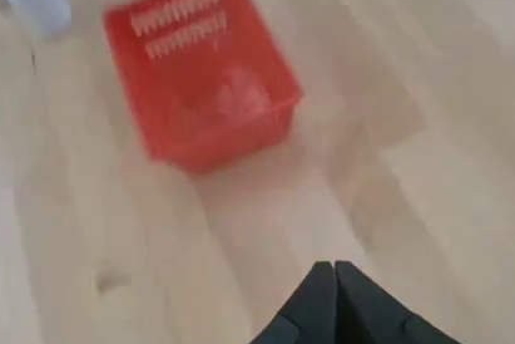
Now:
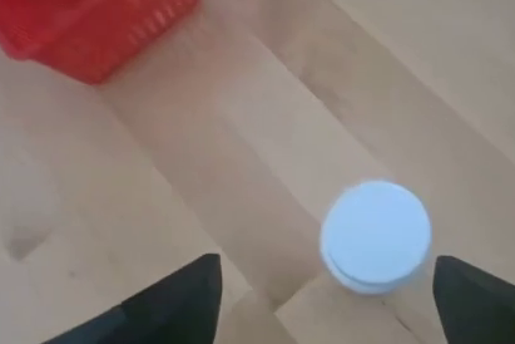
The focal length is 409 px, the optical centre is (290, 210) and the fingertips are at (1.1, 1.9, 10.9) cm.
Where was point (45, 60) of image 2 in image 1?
[172, 164]
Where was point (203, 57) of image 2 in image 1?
[276, 174]
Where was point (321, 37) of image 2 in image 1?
[369, 186]
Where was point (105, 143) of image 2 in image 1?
[188, 223]
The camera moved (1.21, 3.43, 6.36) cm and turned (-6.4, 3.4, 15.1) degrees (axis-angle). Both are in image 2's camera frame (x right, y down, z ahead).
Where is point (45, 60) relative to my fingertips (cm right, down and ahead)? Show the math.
Match in image 1: (172, 164)
Lens distortion: small
Without the rotation = (172, 164) rotated by (6.4, -3.4, -15.1) degrees = (129, 153)
Disparity in y = 153 - 60 = 93 px
Pixels from centre = 153 - 210 = -57 px
Depth = (focal length * move down - pixels from centre * move ahead) / disparity = (409 * 3.43 - (-57) * 6.36) / 93 = (1402.87 - (-362.52)) / 93 = 1765.39 / 93 = 19.0 cm
Right of the camera: about -11.6 cm
Down from the camera: about -7.0 cm
From the fingertips = (right, down, depth) - fingertips = (-11.6, -7.0, 19.0) - (1.1, 1.9, 10.9) = (-12.7, -8.9, 8.1) cm
Is that point where the fingertips would close? no
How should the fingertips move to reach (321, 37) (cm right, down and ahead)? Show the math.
Match in image 1: (369, 186)
Lens distortion: small
Without the rotation = (369, 186) rotated by (6.4, -3.4, -15.1) degrees = (330, 124)
Disparity in y = 124 - 37 = 87 px
Pixels from centre = 124 - 210 = -86 px
Depth = (focal length * move down - pixels from centre * move ahead) / disparity = (409 * 3.43 - (-86) * 6.36) / 87 = (1402.87 - (-546.96)) / 87 = 1949.83 / 87 = 22.4 cm
Right of the camera = (x - centre x) * depth / focal length = (321 - 290) * 22.4 / 409 = 1.7 cm
Down from the camera = (y - centre y) * depth / focal length = (37 - 210) * 22.4 / 409 = -9.5 cm
From the fingertips = (right, down, depth) - fingertips = (1.7, -9.5, 22.4) - (1.1, 1.9, 10.9) = (0.6, -11.4, 11.5) cm
Is that point where the fingertips would close? no
